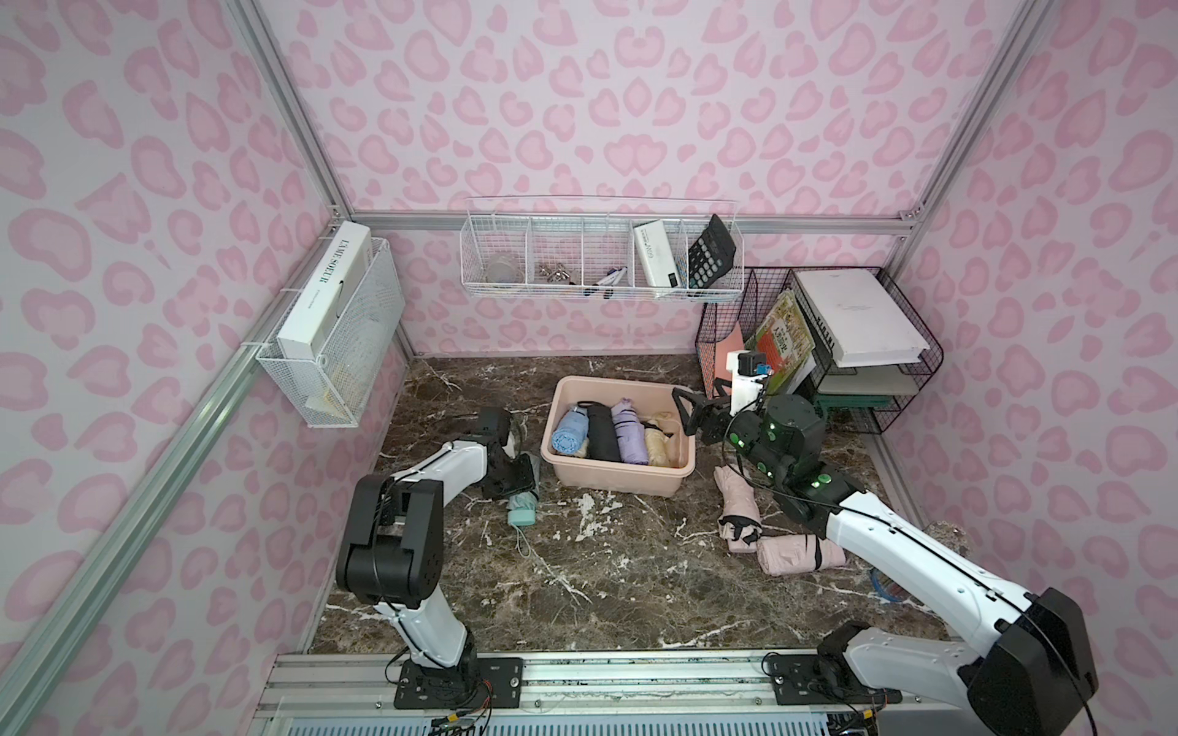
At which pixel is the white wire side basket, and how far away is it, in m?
(328, 364), 0.709 m
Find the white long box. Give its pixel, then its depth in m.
(315, 314), 0.687 m
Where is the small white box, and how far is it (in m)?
(655, 253), 0.931 m
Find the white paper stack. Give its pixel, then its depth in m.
(859, 321), 0.953 m
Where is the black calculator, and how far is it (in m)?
(707, 258), 0.939 m
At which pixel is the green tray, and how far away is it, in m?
(822, 401), 0.993 m
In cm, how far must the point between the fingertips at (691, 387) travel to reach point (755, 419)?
12.9
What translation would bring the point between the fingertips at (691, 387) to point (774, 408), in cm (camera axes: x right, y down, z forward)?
7.0, 2.7, -17.9
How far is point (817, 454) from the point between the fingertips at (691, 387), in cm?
22.7
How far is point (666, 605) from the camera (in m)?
0.83
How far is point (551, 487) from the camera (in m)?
0.98
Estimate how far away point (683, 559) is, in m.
0.88
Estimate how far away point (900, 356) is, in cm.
92.2
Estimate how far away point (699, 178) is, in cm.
92.8
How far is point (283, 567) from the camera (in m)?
0.81
